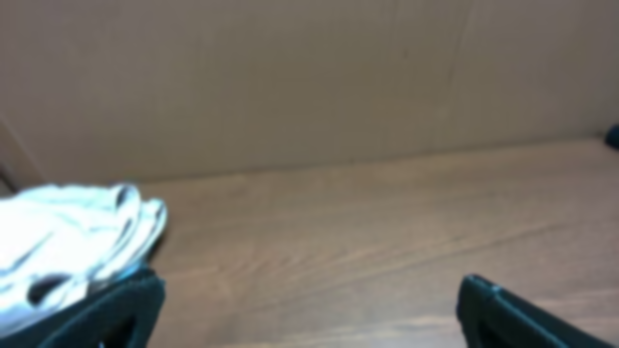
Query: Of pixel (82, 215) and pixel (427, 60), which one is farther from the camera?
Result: Pixel (427, 60) is further away.
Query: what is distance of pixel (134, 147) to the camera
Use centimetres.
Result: Somewhere near 60.2 centimetres.
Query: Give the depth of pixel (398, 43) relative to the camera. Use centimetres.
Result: 54.4 centimetres or so.
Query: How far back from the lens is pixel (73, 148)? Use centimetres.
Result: Roughly 58.7 centimetres.
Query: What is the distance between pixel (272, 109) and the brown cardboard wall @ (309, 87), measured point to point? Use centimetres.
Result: Approximately 8.2 centimetres.
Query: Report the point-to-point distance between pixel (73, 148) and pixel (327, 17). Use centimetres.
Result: Just about 52.2 centimetres.
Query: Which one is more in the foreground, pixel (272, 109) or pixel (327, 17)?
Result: Pixel (327, 17), by the look of it.
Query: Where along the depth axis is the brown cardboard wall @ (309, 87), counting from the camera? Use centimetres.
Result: I'd estimate 57.1 centimetres.
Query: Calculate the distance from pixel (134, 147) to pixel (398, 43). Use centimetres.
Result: 52.6 centimetres or so.
